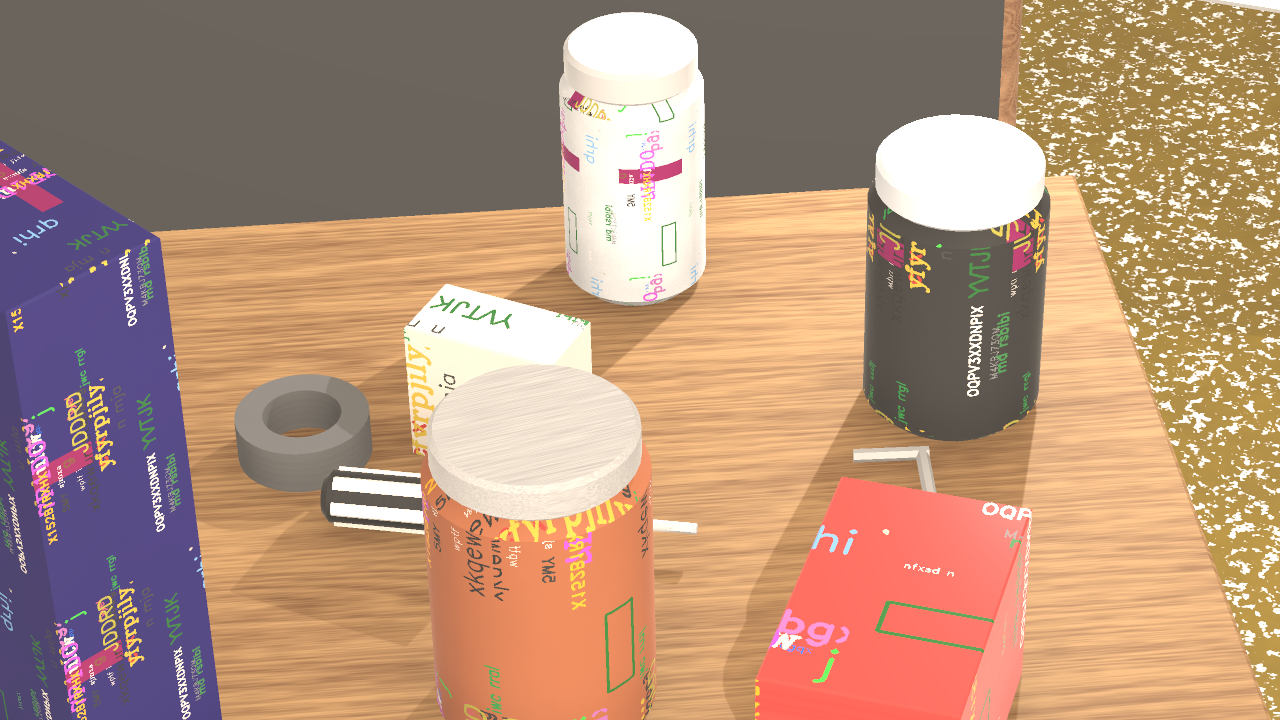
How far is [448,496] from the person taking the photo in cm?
109.5

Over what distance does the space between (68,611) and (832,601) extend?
259 millimetres

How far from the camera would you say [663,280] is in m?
1.371

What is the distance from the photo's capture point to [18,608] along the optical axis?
3.569 feet

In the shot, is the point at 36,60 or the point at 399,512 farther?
the point at 36,60

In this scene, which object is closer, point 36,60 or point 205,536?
point 205,536

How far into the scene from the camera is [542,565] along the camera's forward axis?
1.087m

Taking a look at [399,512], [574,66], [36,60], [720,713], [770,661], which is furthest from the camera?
[36,60]

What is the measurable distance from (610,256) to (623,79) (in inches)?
3.41

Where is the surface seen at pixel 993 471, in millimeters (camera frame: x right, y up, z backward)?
(142, -45, -1282)

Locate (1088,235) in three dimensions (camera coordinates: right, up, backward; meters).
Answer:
(0.199, 0.055, -1.420)

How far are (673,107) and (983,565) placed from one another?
29.8cm

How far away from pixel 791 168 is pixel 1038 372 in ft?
1.451

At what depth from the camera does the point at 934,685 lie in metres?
1.060

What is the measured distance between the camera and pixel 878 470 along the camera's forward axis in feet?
4.212

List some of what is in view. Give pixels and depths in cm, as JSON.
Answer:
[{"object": "jar", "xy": [633, 158], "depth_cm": 133.2}]

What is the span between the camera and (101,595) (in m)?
1.080

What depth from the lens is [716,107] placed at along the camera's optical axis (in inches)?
66.82
